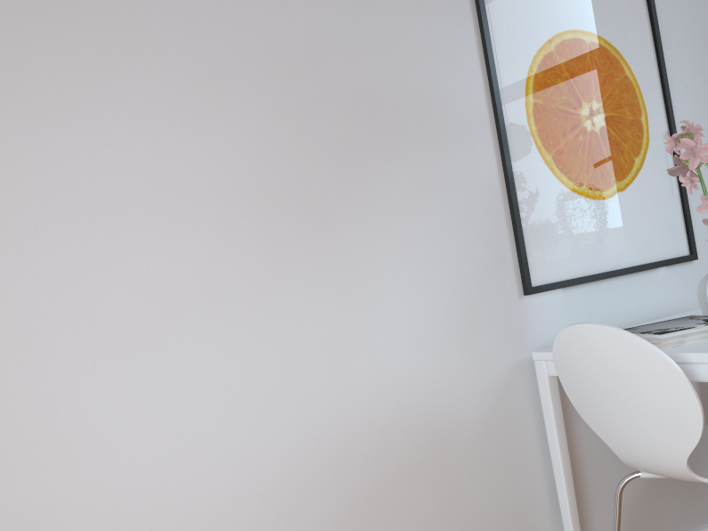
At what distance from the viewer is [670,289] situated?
2679 mm

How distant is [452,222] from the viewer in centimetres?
222

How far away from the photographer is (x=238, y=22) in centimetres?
193

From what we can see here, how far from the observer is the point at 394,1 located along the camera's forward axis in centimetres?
218

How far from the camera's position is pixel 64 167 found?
5.51 feet

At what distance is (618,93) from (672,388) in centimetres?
117

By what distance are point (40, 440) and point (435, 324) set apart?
3.44 ft

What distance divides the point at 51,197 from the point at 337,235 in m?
0.71

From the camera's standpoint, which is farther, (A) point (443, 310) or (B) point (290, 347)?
(A) point (443, 310)

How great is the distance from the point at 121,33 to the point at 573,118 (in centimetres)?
142

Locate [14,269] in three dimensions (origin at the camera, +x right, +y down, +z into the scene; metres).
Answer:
(-0.70, 0.01, 1.61)

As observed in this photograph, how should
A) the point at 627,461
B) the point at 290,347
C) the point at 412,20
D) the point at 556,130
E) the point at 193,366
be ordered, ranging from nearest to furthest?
the point at 193,366, the point at 290,347, the point at 627,461, the point at 412,20, the point at 556,130

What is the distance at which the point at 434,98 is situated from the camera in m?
2.23

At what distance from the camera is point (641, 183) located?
264cm

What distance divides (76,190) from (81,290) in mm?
218

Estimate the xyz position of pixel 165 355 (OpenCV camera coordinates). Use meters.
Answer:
(-0.42, 0.20, 1.76)

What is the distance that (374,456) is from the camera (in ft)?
6.62

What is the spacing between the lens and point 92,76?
173cm

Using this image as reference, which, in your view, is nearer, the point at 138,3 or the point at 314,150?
the point at 138,3

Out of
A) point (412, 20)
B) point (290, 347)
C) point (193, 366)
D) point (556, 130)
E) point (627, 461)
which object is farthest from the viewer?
point (556, 130)

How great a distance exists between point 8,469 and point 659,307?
2.03m

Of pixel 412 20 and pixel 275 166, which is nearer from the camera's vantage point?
pixel 275 166

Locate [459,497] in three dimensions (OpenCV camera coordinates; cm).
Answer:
(28, 63, 215)
